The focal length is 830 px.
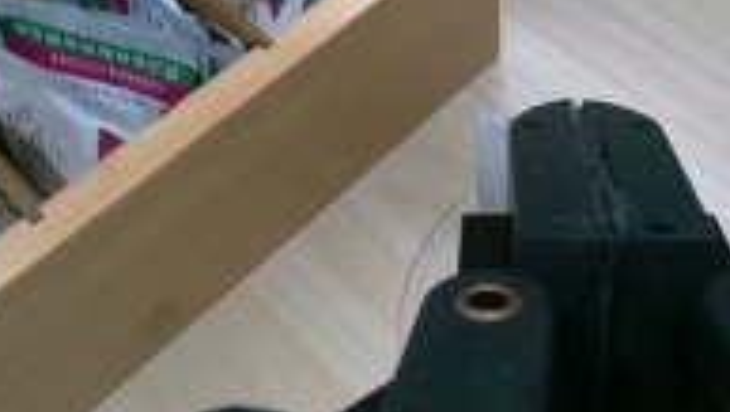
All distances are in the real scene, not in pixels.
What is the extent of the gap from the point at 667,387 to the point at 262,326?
199 mm

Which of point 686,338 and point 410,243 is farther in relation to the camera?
point 410,243

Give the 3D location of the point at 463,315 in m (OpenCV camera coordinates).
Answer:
(0.009, 0.009, 0.072)

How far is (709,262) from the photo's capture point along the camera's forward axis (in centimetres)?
7.8

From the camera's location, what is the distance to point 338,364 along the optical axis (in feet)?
0.853

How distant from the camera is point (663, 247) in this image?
3.06 inches

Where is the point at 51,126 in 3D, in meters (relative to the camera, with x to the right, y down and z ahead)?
(-0.085, -0.023, 0.242)

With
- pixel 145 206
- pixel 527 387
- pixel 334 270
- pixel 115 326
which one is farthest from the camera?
pixel 334 270

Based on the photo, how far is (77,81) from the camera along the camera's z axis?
0.243 m

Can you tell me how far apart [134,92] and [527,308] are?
7.42 inches

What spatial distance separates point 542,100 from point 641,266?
0.731ft

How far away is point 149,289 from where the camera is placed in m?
0.245

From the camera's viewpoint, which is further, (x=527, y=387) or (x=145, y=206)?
(x=145, y=206)

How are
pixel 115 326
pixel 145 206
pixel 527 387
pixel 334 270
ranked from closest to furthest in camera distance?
pixel 527 387 → pixel 145 206 → pixel 115 326 → pixel 334 270

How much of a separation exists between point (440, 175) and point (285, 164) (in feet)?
0.195

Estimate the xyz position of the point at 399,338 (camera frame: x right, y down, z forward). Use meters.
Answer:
(0.012, 0.040, 0.260)

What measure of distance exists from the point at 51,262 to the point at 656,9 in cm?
22.7

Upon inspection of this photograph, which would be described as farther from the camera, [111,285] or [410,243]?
[410,243]

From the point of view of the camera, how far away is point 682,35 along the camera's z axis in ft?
0.973

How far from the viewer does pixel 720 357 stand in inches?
2.60

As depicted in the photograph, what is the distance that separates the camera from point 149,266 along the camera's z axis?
23.7 centimetres

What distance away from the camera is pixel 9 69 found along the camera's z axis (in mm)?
237

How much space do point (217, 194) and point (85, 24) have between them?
0.057 meters
